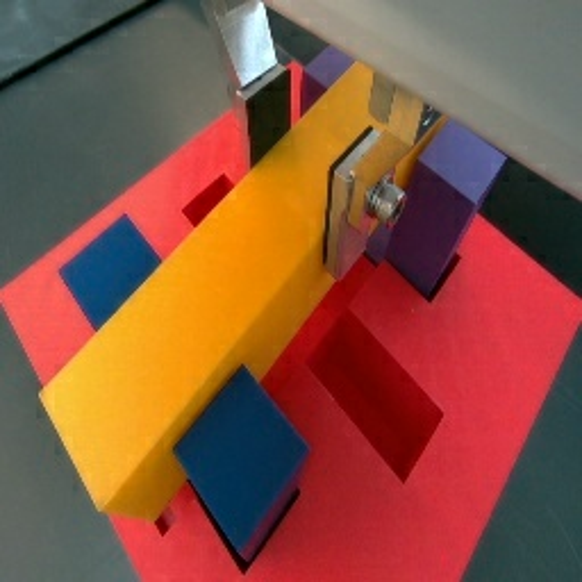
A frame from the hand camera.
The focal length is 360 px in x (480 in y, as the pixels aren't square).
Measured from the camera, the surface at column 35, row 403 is 21.9 cm away.
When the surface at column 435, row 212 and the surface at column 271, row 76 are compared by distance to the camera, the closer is the surface at column 271, row 76.
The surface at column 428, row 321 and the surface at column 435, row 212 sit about 4.8 cm from each other.
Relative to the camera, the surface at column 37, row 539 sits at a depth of 19.1 cm.
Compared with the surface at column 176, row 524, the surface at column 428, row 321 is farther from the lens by 4.2 cm.
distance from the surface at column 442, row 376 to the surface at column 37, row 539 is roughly 22.5 cm
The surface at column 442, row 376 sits 17.7 cm from the camera.
